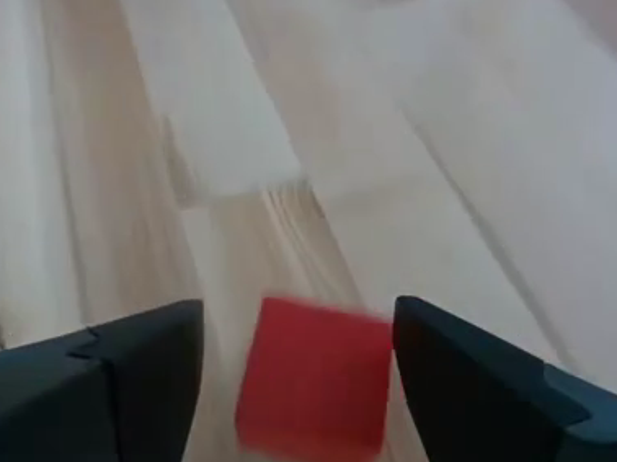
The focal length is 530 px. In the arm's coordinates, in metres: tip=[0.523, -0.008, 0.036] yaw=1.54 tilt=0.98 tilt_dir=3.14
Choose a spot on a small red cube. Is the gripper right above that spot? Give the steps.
Small red cube: at (315, 389)
Where the gripper would land: (295, 344)
Error right in the image ≈ 0.004 m
Error up in the image ≈ -0.011 m
Image right, in the arm's axes = (cos(yaw), sin(yaw)) = (cos(1.54), sin(1.54)) = (0.031, 1.000)
Image up, in the arm's axes = (-sin(yaw), cos(yaw)) = (-1.000, 0.031)
Move = error right × image right + error up × image up = 0.004 × (0.031, 1.000) + (-0.011) × (-1.000, 0.031) = (0.011, 0.004) m
Target = tip + move = (0.523, -0.008) + (0.011, 0.004) = (0.534, -0.004) m
Distance to move = √(0.011² + 0.004²) = 0.012 m
Lined up (within 0.02 m)? 0.012 < 0.02, so yes
